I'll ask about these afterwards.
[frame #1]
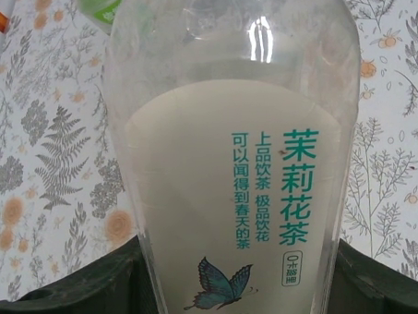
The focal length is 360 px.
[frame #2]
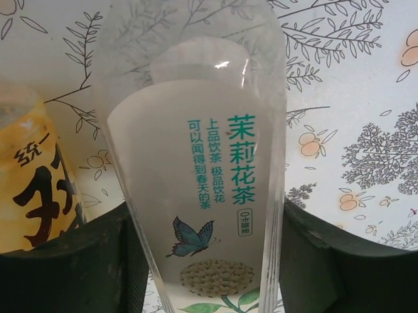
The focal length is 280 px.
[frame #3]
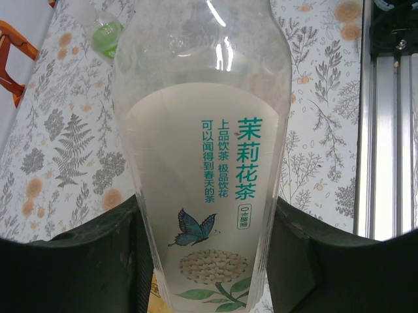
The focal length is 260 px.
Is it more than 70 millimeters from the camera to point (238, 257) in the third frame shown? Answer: yes
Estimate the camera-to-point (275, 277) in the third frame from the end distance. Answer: I'd estimate 87 millimeters.
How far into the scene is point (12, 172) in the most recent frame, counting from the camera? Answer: Its depth is about 548 millimeters.
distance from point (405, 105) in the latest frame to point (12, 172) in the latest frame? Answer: approx 730 millimeters
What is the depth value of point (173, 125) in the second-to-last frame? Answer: Point (173, 125) in the second-to-last frame sits about 70 millimeters away.
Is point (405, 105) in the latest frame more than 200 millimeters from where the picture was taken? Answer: yes
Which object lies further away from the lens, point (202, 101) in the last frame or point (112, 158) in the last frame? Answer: Point (112, 158) in the last frame.
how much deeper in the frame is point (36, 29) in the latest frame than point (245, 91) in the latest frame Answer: I'd say 586 millimeters.
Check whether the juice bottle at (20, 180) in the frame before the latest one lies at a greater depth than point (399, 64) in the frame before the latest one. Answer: no
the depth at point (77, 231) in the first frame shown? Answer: The camera is 488 millimeters from point (77, 231) in the first frame shown.
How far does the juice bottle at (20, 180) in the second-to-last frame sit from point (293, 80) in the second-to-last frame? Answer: Just about 117 millimeters.
